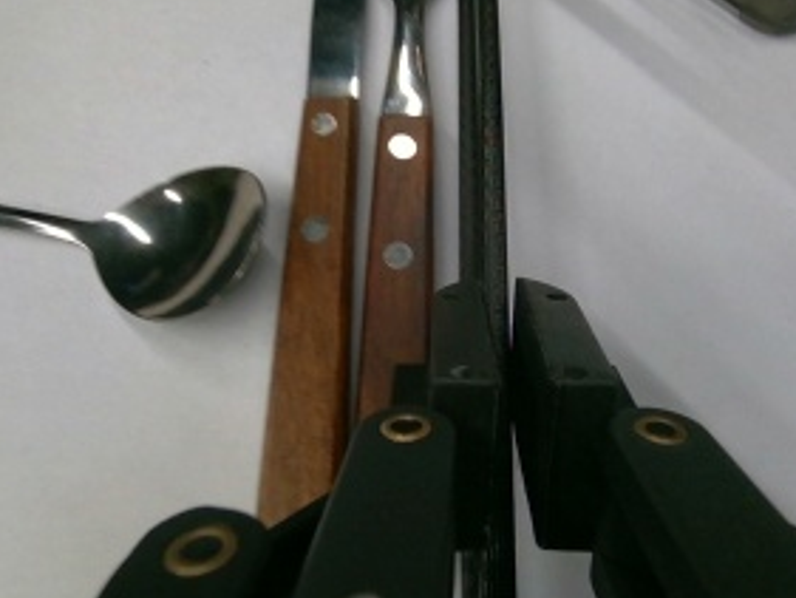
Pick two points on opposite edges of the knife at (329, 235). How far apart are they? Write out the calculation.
True size ≈ 1.3 cm
Endpoints: (290, 231), (352, 238)
Size in the image = sqrt((352 - 290)^2 + (238 - 231)^2) = 62 px
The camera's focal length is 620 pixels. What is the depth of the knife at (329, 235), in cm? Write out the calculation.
Depth = focal length * true size / size in the image = 620 * 1.3 / 62 = 13.0 cm
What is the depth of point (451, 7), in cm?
16.5
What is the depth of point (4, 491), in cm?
12.2
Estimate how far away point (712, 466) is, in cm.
6.2
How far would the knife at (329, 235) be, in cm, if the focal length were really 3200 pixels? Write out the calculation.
Depth = focal length * true size / size in the image = 3200 * 1.3 / 62 = 67.1 cm
